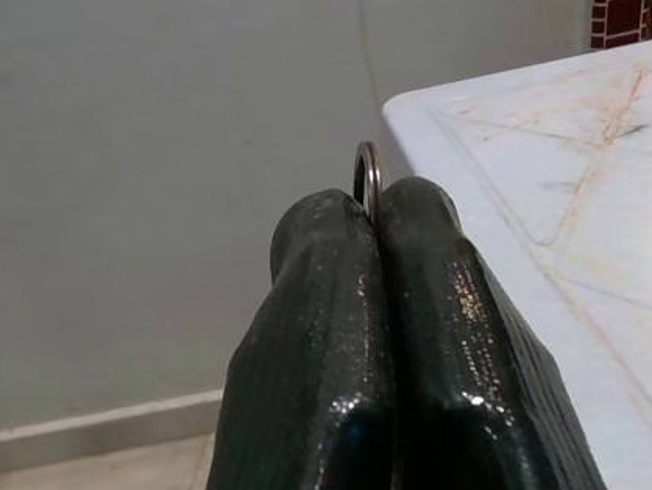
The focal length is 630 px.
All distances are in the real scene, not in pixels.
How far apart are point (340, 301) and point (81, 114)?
860 millimetres

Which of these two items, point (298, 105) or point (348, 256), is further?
point (298, 105)

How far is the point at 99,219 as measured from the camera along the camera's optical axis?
91.3cm

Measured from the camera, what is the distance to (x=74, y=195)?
2.924ft

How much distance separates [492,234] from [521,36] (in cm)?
64.3

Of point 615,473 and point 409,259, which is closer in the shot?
point 409,259

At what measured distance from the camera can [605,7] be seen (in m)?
0.795

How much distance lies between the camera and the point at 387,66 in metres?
0.845

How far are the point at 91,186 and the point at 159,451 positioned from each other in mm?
511

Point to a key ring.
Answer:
(367, 173)

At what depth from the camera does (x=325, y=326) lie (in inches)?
2.47

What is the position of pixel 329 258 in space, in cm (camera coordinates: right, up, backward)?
(0.0, -0.1, -7.2)

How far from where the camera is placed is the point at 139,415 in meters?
1.112

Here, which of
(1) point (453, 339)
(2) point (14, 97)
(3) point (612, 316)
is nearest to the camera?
(1) point (453, 339)

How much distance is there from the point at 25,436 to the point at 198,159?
1.986ft

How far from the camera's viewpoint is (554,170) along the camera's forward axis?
333 millimetres

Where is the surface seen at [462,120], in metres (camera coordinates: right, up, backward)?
(0.087, 0.080, -0.398)

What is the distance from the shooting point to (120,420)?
43.87 inches
